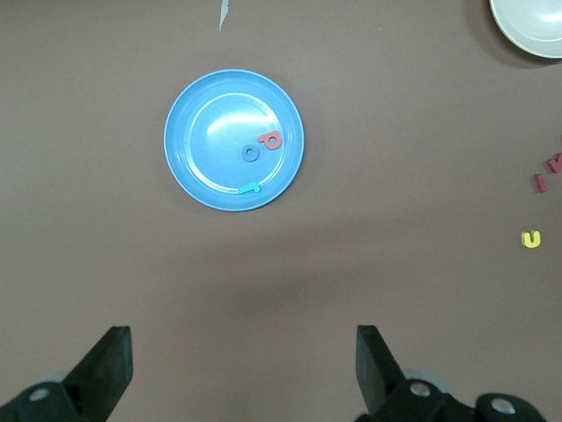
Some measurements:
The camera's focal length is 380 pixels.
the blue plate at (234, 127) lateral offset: left 0.04 m
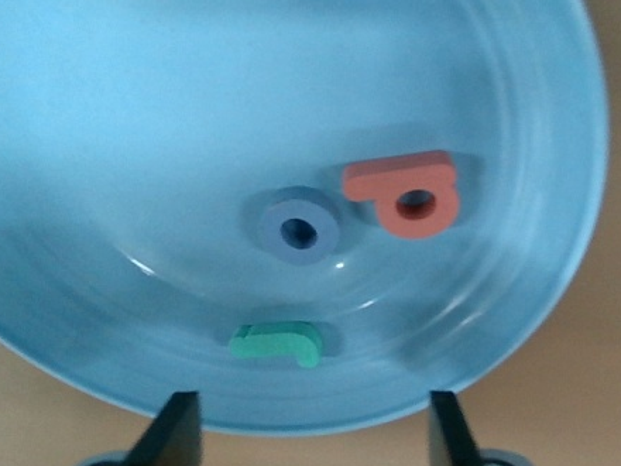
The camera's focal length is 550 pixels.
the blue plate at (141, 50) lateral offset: left 0.04 m
